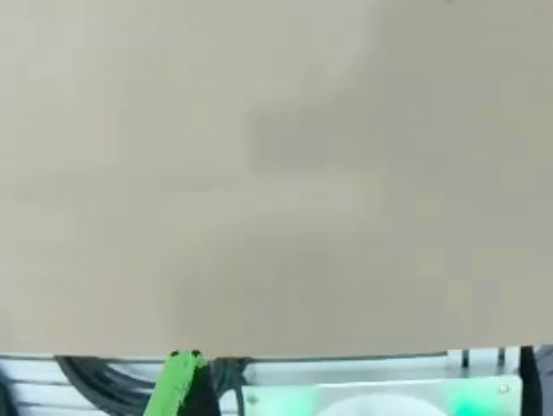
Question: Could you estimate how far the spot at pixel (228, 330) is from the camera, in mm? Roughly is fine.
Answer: 341 mm

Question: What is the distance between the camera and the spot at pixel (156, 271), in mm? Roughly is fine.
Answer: 331 mm

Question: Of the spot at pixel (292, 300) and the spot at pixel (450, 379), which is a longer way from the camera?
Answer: the spot at pixel (450, 379)

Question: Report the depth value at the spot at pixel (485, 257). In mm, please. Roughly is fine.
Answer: 300 mm

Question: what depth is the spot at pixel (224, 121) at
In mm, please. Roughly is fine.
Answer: 289 mm

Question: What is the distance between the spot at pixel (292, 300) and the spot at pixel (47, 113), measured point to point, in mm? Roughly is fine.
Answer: 153 mm

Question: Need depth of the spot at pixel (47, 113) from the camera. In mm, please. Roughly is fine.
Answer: 301 mm

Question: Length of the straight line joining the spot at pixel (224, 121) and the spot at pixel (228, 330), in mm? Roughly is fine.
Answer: 116 mm

